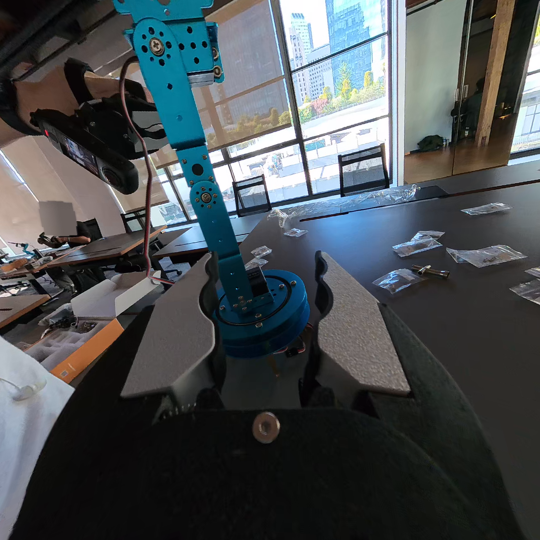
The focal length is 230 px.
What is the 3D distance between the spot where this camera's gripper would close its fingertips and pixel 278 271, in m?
0.146

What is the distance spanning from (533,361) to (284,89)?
3.791m

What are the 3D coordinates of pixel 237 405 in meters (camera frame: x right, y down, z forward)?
(-0.033, 0.139, 0.233)

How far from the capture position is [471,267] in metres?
0.313

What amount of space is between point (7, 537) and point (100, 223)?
583.4cm

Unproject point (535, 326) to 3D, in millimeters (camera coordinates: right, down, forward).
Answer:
(258, 55, 221)

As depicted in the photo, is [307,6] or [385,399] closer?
[385,399]

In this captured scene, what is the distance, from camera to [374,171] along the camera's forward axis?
2302 millimetres

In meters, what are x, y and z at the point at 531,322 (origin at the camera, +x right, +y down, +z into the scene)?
(0.260, 0.052, 0.225)

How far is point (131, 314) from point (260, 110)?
10.801 feet

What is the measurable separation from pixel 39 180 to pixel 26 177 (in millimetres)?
333

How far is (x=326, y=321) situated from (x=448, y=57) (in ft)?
12.400

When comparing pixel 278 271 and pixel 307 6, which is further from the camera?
pixel 307 6

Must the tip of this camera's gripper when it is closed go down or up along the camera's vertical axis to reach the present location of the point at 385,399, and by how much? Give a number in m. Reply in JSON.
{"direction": "down", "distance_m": 0.047}

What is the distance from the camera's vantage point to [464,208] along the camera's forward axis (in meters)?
0.467

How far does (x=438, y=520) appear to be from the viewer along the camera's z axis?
0.126 feet

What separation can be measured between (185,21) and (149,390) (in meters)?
0.204

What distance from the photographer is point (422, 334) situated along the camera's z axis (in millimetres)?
245

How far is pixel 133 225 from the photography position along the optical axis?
3232 mm

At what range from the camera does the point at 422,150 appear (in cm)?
286.3

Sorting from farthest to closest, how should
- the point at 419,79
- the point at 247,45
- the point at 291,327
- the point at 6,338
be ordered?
the point at 247,45
the point at 419,79
the point at 6,338
the point at 291,327

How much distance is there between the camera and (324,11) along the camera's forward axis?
101.37 inches

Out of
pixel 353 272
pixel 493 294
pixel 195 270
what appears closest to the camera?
pixel 195 270

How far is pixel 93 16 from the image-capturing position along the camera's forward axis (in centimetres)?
287.8

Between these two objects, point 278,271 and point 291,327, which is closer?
point 291,327

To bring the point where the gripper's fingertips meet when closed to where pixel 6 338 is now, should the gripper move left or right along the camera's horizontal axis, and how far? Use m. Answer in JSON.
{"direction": "left", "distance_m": 1.734}

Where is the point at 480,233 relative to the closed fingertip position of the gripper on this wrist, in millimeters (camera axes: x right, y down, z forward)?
(351, -47, 223)
